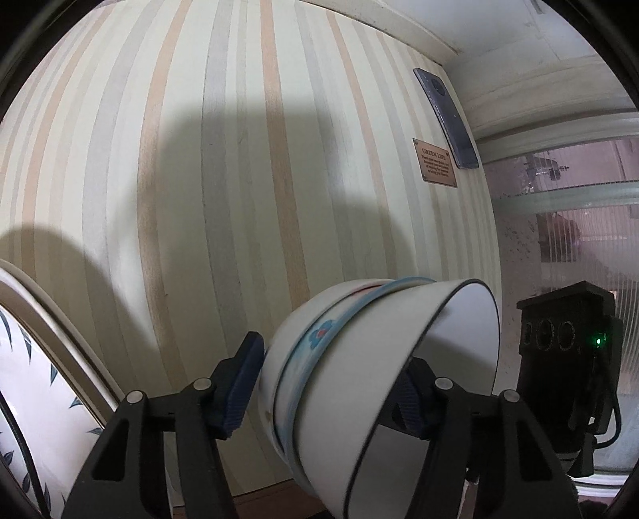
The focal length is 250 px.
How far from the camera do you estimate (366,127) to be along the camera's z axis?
18.1 cm

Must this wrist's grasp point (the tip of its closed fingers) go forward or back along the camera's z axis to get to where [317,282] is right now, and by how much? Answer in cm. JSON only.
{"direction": "forward", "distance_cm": 2.7}

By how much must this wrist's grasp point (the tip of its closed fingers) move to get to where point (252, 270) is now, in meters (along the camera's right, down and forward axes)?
(-0.039, -0.036, 0.006)

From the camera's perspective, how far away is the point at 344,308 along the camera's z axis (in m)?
0.086

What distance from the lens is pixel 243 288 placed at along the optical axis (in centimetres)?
13.4

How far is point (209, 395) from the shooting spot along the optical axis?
0.069 metres

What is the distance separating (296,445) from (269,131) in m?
0.171

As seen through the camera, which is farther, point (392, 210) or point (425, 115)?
point (425, 115)

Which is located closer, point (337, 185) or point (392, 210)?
point (337, 185)

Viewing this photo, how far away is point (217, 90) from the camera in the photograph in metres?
0.121

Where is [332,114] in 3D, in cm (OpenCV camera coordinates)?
(0.9, -12.3, 16.4)

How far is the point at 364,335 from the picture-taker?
0.071m

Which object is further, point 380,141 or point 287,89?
point 380,141

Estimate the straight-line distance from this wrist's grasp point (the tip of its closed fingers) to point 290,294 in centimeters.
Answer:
3.3

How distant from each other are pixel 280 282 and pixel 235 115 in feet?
0.372

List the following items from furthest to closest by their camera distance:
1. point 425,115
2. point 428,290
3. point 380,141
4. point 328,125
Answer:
point 425,115 > point 380,141 > point 328,125 > point 428,290

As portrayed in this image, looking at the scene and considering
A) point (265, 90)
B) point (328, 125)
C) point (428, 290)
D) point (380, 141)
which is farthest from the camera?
point (380, 141)

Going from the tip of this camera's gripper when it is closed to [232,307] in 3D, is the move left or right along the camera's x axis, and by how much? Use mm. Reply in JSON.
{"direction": "left", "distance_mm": 50}

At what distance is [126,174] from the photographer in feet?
0.321

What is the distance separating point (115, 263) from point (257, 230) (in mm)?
86

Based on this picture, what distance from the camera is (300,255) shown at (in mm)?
152

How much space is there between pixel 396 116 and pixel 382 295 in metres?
0.206

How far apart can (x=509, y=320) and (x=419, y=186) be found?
448 millimetres

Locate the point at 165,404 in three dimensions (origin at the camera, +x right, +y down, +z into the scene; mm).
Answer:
(-54, 47, 63)

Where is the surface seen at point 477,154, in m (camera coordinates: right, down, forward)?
(0.244, -0.183, 0.294)

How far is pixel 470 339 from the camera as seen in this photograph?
0.108 m

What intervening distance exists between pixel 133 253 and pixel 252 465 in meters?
0.161
